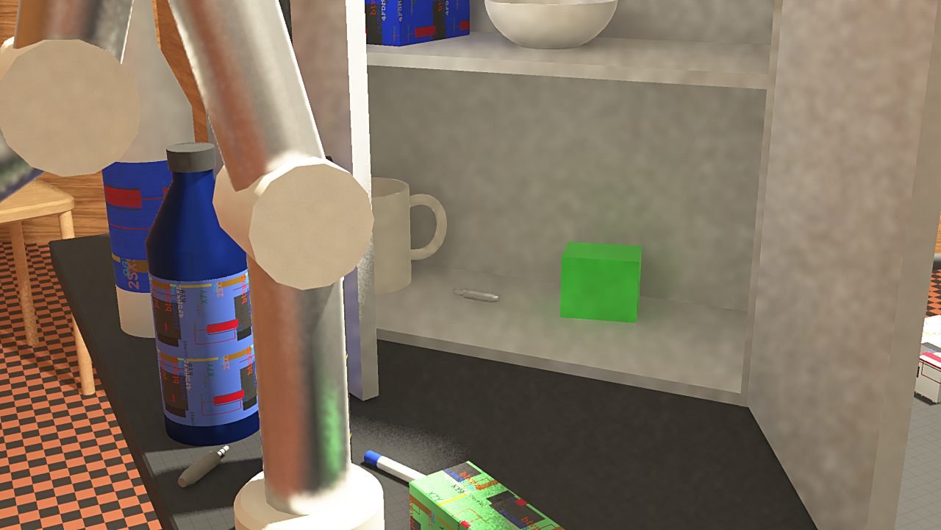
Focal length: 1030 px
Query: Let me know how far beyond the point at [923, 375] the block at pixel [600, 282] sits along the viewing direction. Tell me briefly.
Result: The gap is 0.113 meters.
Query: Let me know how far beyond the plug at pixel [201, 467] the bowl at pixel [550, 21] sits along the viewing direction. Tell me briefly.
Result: The gap is 0.121 meters.
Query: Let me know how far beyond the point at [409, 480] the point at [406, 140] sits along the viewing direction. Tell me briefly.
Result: The gap is 0.347 meters.
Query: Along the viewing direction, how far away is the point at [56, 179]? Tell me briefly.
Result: I'd estimate 3.388 meters.
